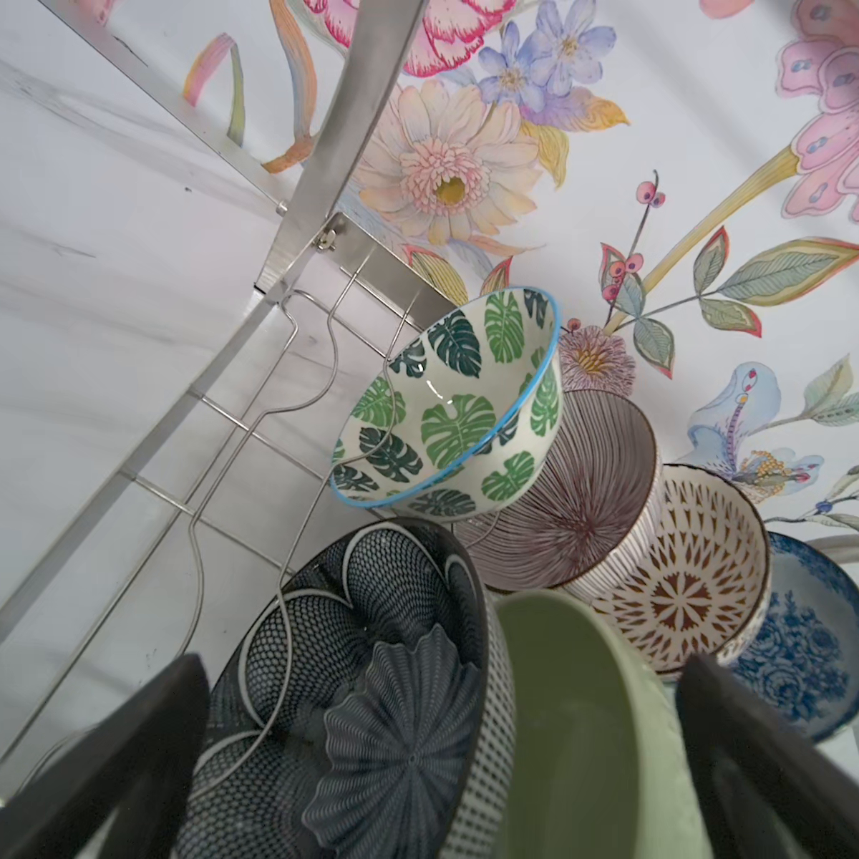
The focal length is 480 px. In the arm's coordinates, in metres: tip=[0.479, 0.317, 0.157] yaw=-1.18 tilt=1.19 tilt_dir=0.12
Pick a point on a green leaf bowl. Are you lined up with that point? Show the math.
Green leaf bowl: pixel (454, 401)
Where the gripper would land if lowered vertically: (263, 731)
Gap right in the picture ≈ 0.070 m
Gap up in the picture ≈ 0.149 m
Picture right, in the arm's axes = (cos(yaw), sin(yaw)) = (cos(-1.18), sin(-1.18)) = (0.381, -0.925)
Picture up, in the arm's axes = (-sin(yaw), cos(yaw)) = (0.925, 0.381)
Move = gap right · picture right + gap up · picture up = 0.070 · (0.381, -0.925) + 0.149 · (0.925, 0.381) = (0.164, -0.008) m
Target = tip + move = (0.479, 0.317) + (0.164, -0.008) = (0.643, 0.309) m
Distance to move = √(0.164² + (-0.008)²) = 0.164 m
Lined up (within 0.02 m)? 0.164 ≥ 0.02, so no
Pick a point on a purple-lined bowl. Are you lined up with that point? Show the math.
Purple-lined bowl: pixel (581, 505)
Where the gripper would land if lowered vertically: (263, 731)
Gap right in the picture ≈ 0.142 m
Gap up in the picture ≈ 0.101 m
Picture right, in the arm's axes = (cos(yaw), sin(yaw)) = (cos(-1.18), sin(-1.18)) = (0.381, -0.925)
Picture up, in the arm's axes = (-sin(yaw), cos(yaw)) = (0.925, 0.381)
Move = gap right · picture right + gap up · picture up = 0.142 · (0.381, -0.925) + 0.101 · (0.925, 0.381) = (0.148, -0.093) m
Target = tip + move = (0.479, 0.317) + (0.148, -0.093) = (0.627, 0.224) m
Distance to move = √(0.148² + (-0.093)²) = 0.175 m
Lined up (within 0.02 m)? 0.175 ≥ 0.02, so no
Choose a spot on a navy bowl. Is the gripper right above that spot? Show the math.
Navy bowl: pixel (365, 684)
Where the gripper would land if lowered vertically: (263, 731)
Gap right in the picture ≈ 0.031 m
Gap up in the picture ≈ 0.014 m
Picture right, in the arm's axes = (cos(yaw), sin(yaw)) = (cos(-1.18), sin(-1.18)) = (0.381, -0.925)
Picture up, in the arm's axes = (-sin(yaw), cos(yaw)) = (0.925, 0.381)
Move = gap right · picture right + gap up · picture up = 0.031 · (0.381, -0.925) + 0.014 · (0.925, 0.381) = (0.025, -0.023) m
Target = tip + move = (0.479, 0.317) + (0.025, -0.023) = (0.504, 0.294) m
Distance to move = √(0.025² + (-0.023)²) = 0.034 m
Lined up (within 0.02 m)? 0.034 ≥ 0.02, so no
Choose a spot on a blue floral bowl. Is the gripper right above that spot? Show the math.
Blue floral bowl: pixel (812, 646)
Where the gripper would land if lowered vertically: (263, 731)
Gap right in the picture ≈ 0.280 m
Gap up in the picture ≈ 0.042 m
Picture right, in the arm's axes = (cos(yaw), sin(yaw)) = (cos(-1.18), sin(-1.18)) = (0.381, -0.925)
Picture up, in the arm's axes = (-sin(yaw), cos(yaw)) = (0.925, 0.381)
Move = gap right · picture right + gap up · picture up = 0.280 · (0.381, -0.925) + 0.042 · (0.925, 0.381) = (0.146, -0.243) m
Target = tip + move = (0.479, 0.317) + (0.146, -0.243) = (0.625, 0.074) m
Distance to move = √(0.146² + (-0.243)²) = 0.283 m
Lined up (within 0.02 m)? 0.283 ≥ 0.02, so no
